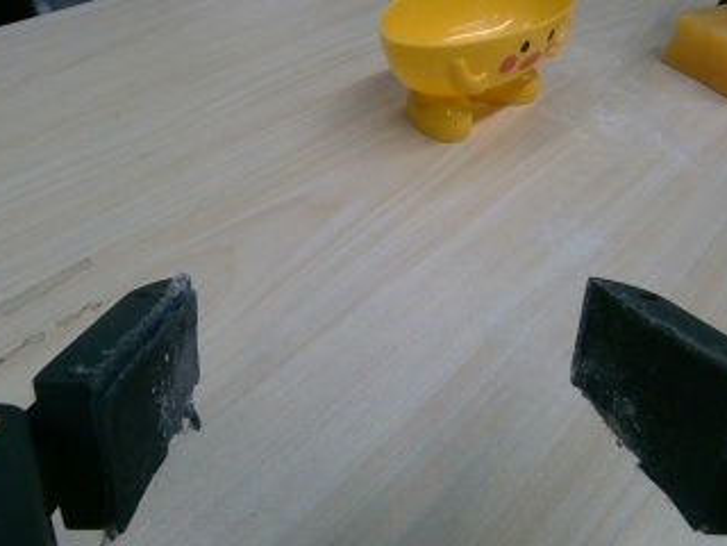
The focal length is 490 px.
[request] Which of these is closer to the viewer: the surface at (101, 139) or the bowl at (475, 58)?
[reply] The bowl at (475, 58).
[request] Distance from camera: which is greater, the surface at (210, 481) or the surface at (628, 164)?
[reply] The surface at (628, 164).
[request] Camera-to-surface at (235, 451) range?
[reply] Roughly 16.2 cm.
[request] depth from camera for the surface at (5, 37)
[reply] Roughly 37.0 cm.
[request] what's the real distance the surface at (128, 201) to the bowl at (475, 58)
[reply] Roughly 18.5 cm.
